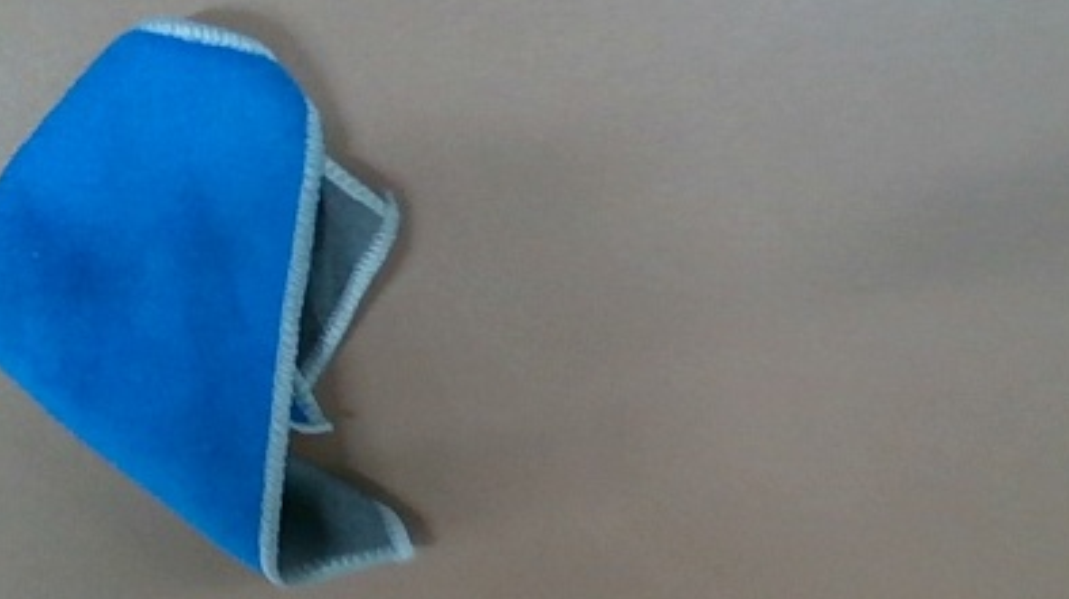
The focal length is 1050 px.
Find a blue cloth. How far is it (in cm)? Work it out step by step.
Pixel: (134, 266)
Edge pixels: (117, 466), (357, 182)
Apparent size = √((357 − 117)² + (466 − 182)²) = 372 px
Real size ≈ 12.6 cm
Depth = focal length × real size ÷ apparent size = 1050 × 12.6 ÷ 372 = 35.6 cm
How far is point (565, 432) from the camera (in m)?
0.362
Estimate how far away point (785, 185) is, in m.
0.335
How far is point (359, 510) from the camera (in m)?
0.369
